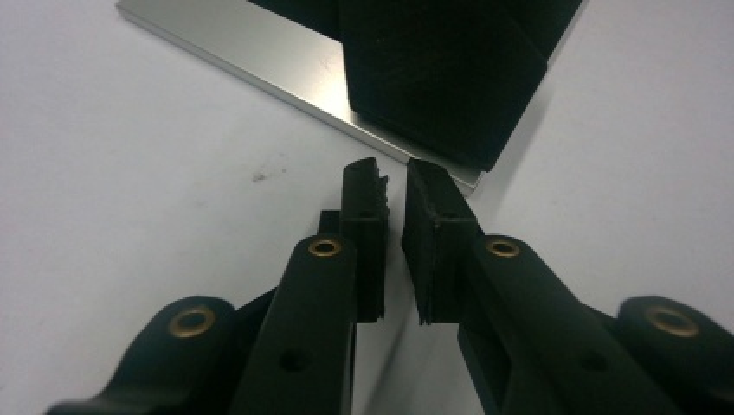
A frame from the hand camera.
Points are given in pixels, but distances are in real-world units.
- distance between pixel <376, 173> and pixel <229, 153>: 6 cm
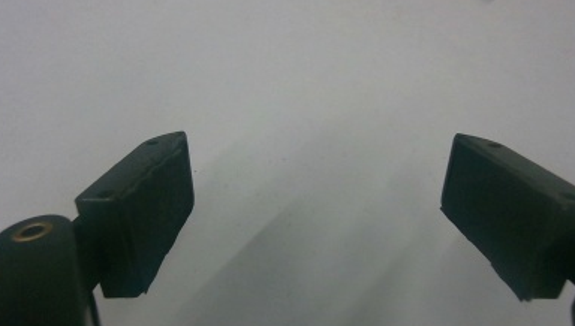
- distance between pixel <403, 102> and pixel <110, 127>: 14 cm
